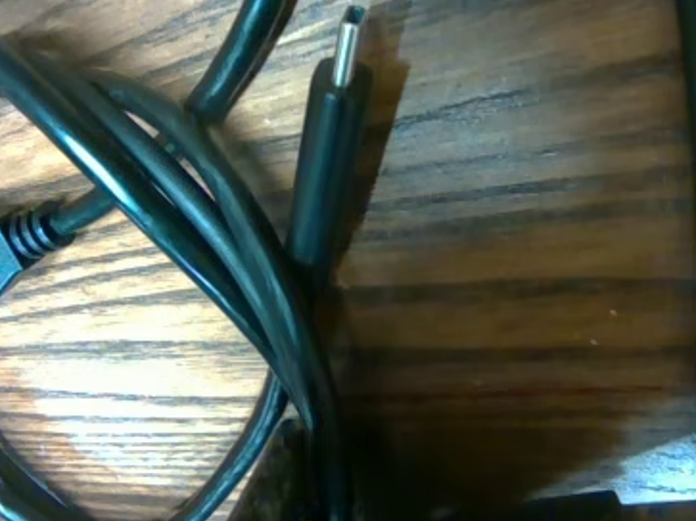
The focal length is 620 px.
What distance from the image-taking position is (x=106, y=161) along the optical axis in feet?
0.27

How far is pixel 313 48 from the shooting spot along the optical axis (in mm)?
78

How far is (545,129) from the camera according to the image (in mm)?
71

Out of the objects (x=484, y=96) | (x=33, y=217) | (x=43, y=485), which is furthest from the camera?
(x=43, y=485)

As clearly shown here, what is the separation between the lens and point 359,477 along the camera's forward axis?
79mm

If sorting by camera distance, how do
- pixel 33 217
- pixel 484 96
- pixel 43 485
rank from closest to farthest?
pixel 484 96 < pixel 33 217 < pixel 43 485

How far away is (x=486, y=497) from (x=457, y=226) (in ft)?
0.14

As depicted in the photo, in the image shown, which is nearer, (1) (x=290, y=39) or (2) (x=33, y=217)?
(1) (x=290, y=39)

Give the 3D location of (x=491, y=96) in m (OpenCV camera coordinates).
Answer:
(0.017, -0.019, 0.072)

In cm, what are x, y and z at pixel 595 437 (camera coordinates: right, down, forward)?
(3.3, 2.4, 8.4)

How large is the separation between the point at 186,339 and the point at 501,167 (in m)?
0.06

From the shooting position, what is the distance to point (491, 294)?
0.268 ft

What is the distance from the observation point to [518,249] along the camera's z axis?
7.8cm

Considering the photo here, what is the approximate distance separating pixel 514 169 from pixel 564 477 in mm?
45

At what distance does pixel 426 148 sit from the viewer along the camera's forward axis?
0.08 meters

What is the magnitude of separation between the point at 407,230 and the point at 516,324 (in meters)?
0.02

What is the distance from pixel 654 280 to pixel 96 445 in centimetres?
10.7

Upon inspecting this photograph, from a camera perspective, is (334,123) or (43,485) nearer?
(334,123)

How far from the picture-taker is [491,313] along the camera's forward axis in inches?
3.26

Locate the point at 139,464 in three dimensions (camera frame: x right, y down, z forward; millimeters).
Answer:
(-41, 40, 123)

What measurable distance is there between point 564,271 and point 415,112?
0.089 feet

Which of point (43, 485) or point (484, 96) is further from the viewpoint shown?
point (43, 485)

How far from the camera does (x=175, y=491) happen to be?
0.401 feet
